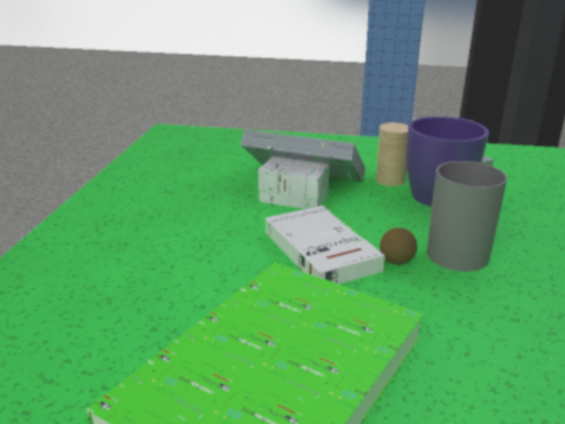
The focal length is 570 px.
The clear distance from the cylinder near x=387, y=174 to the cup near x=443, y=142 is 0.3 in.
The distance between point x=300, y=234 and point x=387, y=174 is 8.5 in.
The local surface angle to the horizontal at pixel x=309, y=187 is 90°.
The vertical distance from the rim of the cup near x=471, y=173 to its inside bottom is 3.7 in.
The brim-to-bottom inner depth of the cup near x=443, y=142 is 3.6 in.
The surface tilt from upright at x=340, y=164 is 52°.
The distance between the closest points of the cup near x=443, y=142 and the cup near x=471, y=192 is 2.7 in.
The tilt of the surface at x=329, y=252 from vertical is 90°.
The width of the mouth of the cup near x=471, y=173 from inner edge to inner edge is 2.6 in.
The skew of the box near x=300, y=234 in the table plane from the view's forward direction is 26°.
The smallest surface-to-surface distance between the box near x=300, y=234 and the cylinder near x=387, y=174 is 5.6 in.
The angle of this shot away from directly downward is 64°.
